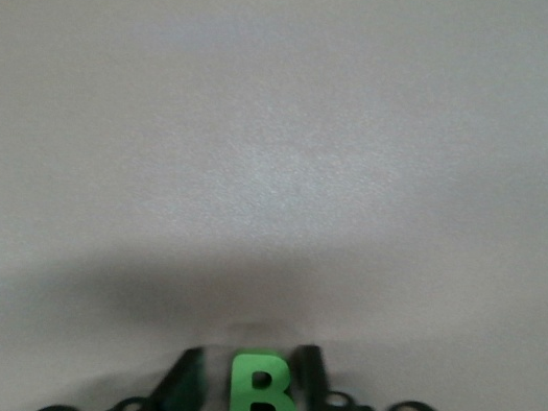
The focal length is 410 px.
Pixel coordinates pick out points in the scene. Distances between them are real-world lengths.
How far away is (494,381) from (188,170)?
0.15m

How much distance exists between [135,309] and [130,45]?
0.10 metres

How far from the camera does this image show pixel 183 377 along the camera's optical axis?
0.432 ft

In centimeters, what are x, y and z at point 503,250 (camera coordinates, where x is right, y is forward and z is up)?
(9.3, 16.0, -1.8)

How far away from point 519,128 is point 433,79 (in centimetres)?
4.1

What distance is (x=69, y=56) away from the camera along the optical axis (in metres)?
0.15

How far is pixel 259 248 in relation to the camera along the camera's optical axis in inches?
6.10

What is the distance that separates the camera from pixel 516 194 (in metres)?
0.16

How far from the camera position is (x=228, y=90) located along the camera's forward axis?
15.7cm

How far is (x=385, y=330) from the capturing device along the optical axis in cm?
15.6

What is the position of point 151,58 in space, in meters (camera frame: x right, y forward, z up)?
(-0.047, 0.156, 0.056)

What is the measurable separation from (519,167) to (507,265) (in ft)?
0.13

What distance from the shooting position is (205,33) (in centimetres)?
15.8

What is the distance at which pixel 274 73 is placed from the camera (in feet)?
0.52

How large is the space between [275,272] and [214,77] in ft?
0.26

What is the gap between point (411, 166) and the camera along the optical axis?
0.525ft

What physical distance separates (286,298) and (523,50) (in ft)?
0.46

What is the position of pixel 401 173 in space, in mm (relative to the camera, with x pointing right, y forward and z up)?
(50, 160, 13)
